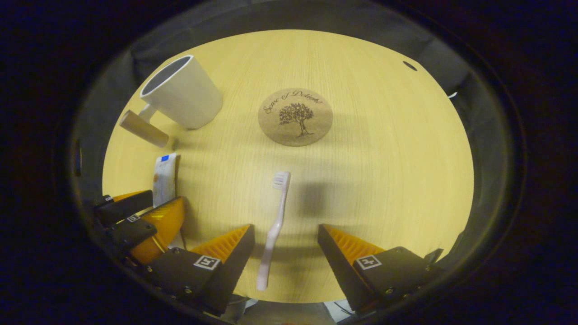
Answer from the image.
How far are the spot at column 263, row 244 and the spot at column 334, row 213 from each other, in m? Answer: That's roughly 0.091 meters.
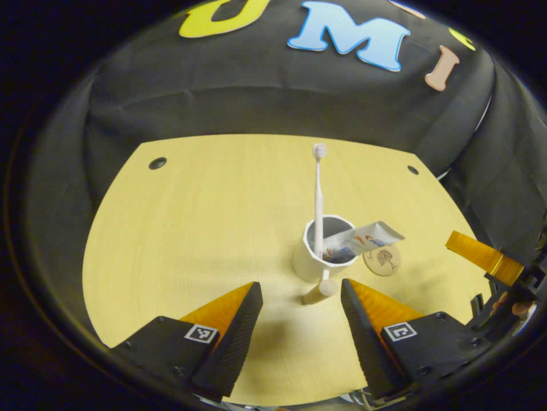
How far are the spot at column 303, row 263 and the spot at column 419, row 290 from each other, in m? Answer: That's roughly 0.269 meters.
